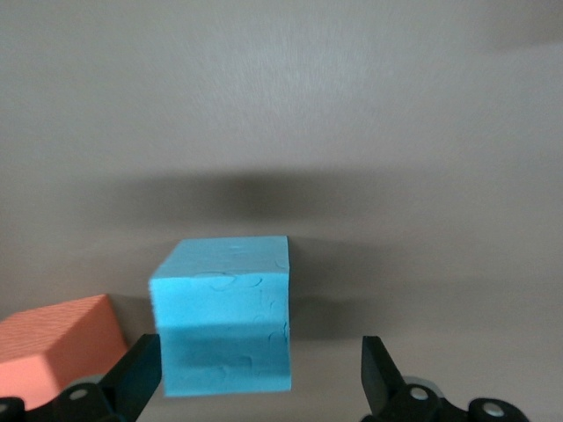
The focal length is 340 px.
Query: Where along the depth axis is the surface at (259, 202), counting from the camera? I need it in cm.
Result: 19.6 cm.
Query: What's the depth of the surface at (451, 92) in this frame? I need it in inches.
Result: 7.3 in.
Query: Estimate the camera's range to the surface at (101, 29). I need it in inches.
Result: 6.8 in.
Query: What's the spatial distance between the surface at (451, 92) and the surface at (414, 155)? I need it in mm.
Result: 38 mm.
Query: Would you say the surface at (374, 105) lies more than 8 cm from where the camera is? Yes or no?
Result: Yes.
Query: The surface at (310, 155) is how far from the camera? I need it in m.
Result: 0.190 m.
